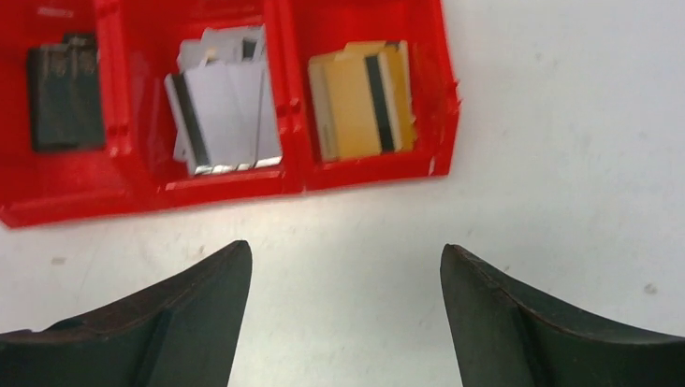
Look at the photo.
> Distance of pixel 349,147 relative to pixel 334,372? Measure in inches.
Around 7.7 in.
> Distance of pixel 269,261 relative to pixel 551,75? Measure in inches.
Around 12.1 in.
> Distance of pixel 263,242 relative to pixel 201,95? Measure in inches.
Around 5.3 in.
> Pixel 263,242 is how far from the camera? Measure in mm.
Roughly 359 mm.
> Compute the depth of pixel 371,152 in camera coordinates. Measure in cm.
Roughly 34.0 cm from the viewpoint.
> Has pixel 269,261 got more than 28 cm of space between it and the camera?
Yes.
